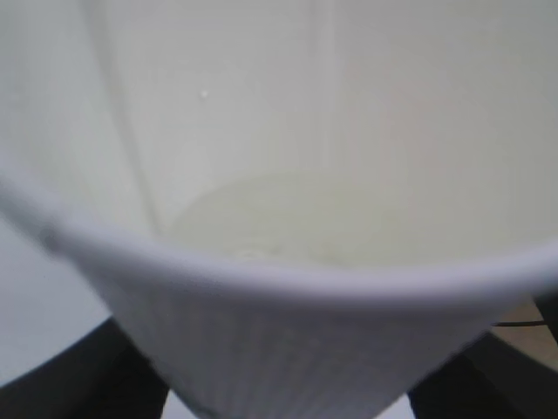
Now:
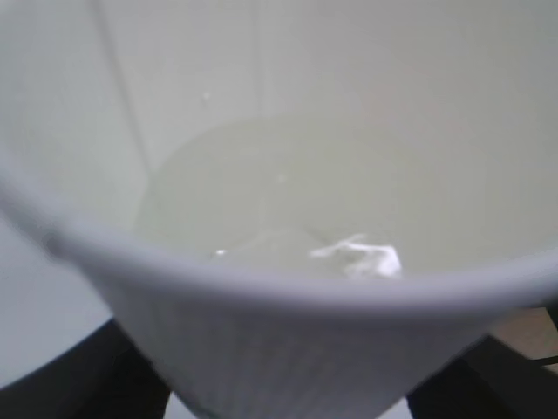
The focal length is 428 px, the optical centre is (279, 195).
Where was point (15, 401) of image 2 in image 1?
on the gripper
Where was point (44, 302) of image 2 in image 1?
[53, 320]
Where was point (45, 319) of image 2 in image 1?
[55, 337]
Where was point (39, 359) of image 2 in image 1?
hidden
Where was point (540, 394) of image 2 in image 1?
on the gripper
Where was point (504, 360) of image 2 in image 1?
on the gripper
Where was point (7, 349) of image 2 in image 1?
[17, 366]
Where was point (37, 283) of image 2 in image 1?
[47, 301]
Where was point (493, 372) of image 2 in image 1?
on the gripper
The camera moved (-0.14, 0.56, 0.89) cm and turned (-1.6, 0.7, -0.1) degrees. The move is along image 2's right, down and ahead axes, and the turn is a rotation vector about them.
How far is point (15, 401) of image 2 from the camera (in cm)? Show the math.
Same point in image 1: it moves with the camera, so can't triangulate
Estimated depth ≈ 6.5 cm
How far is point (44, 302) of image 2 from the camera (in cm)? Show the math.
Same point in image 1: (53, 320)
Lens distortion: small
With the camera's turn undone = (53, 320) rotated by (1.6, -0.7, 0.1) degrees = (48, 308)
Disparity in y = 308 - 302 = 6 px, too small to triangulate
Estimated depth ≈ 30.9 cm
